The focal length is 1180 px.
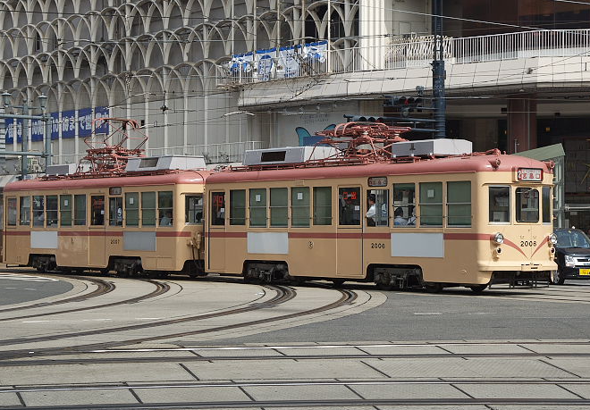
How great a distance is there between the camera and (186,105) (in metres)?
54.4

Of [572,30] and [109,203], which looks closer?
[109,203]

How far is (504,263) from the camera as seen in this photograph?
70.6ft

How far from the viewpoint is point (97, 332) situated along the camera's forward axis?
49.2 ft

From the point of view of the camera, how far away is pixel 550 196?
2268 cm

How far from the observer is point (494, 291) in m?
23.2

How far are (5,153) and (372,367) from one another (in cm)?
3151

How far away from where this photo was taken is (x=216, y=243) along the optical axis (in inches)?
1056

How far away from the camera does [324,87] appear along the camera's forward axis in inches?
1738

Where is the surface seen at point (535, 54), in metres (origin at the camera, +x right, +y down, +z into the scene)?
(7.96, -4.98, 39.06)

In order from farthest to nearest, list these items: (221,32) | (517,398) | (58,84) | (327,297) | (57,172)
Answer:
(58,84) > (221,32) > (57,172) > (327,297) > (517,398)

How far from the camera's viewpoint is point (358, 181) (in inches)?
920

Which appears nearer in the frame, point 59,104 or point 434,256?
point 434,256

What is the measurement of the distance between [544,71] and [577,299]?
18819mm

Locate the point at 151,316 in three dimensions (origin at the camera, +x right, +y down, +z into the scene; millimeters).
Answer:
(-2115, 1647, 17360)

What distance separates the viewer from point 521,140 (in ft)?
134

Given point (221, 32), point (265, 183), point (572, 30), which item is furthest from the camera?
point (221, 32)

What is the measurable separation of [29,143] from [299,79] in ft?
90.7

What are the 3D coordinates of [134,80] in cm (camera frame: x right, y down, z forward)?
(-789, -611, 5784)

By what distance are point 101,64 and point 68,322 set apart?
4564 centimetres

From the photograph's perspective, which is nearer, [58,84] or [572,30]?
[572,30]

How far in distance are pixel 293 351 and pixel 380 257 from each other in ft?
33.6

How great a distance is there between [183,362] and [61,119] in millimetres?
53474
